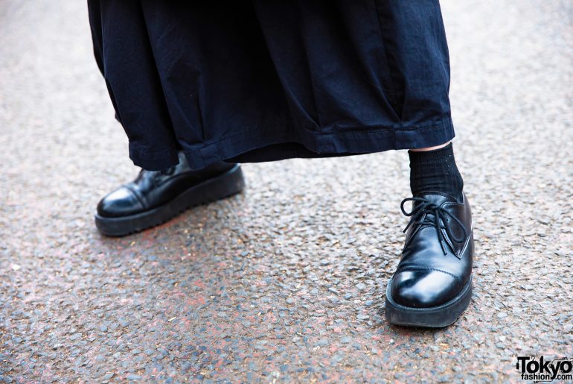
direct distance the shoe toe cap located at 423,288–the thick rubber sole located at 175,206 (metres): 0.480
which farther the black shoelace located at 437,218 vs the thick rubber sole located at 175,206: thick rubber sole
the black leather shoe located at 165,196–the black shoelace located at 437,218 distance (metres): 0.458
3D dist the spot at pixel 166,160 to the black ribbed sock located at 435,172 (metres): 0.364
